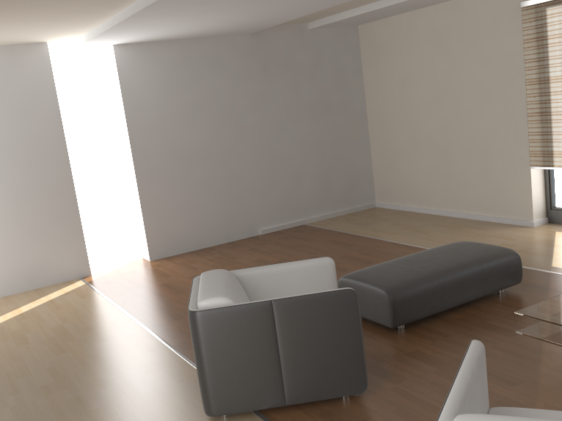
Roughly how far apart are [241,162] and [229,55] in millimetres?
1314

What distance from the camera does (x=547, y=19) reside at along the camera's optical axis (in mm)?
6357

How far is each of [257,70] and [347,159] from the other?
5.88 ft

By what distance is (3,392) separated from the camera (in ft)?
14.3

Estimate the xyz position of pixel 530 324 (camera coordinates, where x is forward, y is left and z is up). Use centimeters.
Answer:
(372, -142, -65)

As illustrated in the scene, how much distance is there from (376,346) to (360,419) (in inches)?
38.5

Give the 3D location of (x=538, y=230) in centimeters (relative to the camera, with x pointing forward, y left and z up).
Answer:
(680, -268, -21)

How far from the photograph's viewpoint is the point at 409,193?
8653mm

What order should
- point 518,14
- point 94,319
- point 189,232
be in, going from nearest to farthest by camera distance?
1. point 94,319
2. point 518,14
3. point 189,232

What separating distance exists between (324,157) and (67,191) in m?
3.42

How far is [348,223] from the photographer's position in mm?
8415

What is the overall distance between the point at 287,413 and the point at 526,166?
4517 mm

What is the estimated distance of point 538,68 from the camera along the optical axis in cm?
655

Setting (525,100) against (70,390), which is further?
(525,100)

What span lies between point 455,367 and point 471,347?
1.44 metres

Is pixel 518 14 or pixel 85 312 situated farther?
pixel 518 14

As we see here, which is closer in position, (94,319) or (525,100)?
(94,319)

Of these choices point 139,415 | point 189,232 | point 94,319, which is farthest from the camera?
point 189,232

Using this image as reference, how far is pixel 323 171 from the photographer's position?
882 cm

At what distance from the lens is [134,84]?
7439 millimetres

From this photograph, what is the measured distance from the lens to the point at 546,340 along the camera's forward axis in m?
3.64

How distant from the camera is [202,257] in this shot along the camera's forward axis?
754cm

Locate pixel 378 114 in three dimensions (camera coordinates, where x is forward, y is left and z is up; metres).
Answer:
(8.88, -1.33, 1.30)
